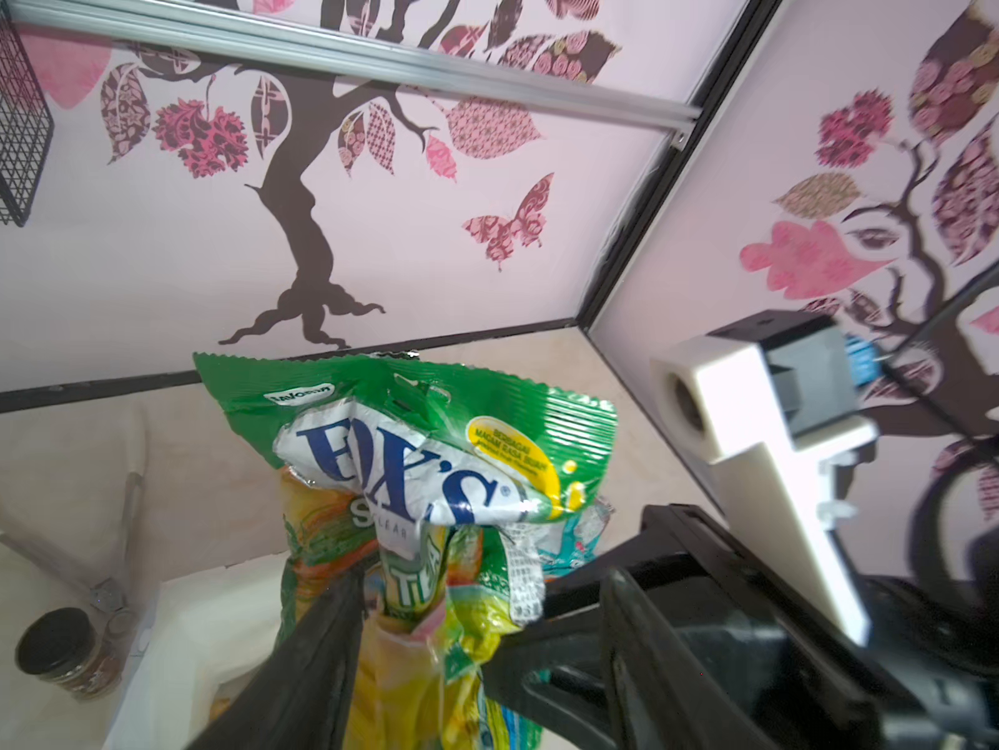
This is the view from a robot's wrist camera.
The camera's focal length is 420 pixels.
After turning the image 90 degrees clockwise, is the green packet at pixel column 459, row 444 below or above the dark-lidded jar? Below
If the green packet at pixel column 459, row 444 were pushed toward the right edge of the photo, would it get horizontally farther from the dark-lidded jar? Yes
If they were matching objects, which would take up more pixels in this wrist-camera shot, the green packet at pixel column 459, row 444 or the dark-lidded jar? The green packet
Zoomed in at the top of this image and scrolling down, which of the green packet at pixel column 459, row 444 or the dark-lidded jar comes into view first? The green packet
